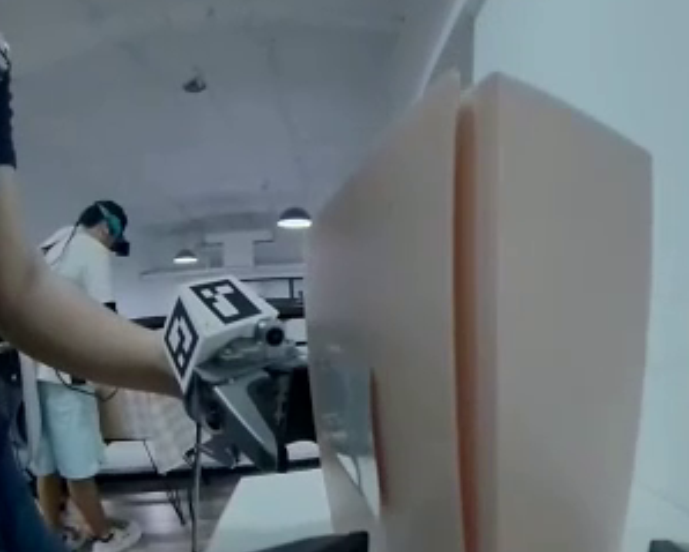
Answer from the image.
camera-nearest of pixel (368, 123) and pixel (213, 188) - Pixel (368, 123)
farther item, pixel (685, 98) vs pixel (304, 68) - Pixel (304, 68)
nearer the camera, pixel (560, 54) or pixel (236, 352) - Pixel (236, 352)
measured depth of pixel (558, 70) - 62 cm
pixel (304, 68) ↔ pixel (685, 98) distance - 415 cm
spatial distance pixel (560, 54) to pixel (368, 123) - 443 cm
